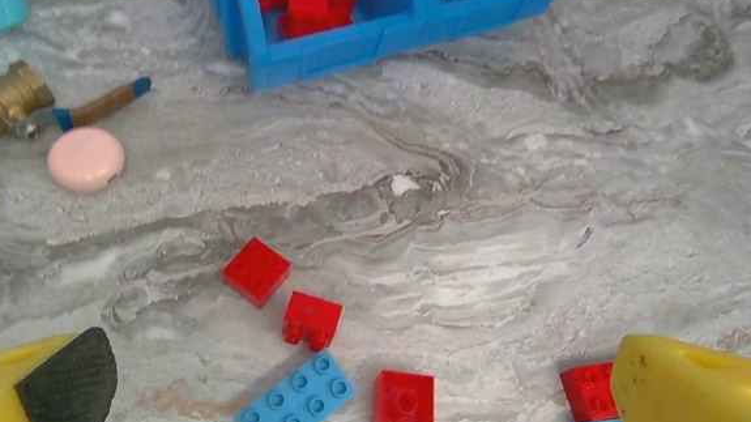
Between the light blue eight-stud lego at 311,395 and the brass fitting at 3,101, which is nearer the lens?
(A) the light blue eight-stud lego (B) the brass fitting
A

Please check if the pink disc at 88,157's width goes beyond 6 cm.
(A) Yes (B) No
B

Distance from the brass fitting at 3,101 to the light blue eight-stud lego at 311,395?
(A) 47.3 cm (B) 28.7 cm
B

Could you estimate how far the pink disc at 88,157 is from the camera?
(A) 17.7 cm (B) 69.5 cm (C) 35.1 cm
C

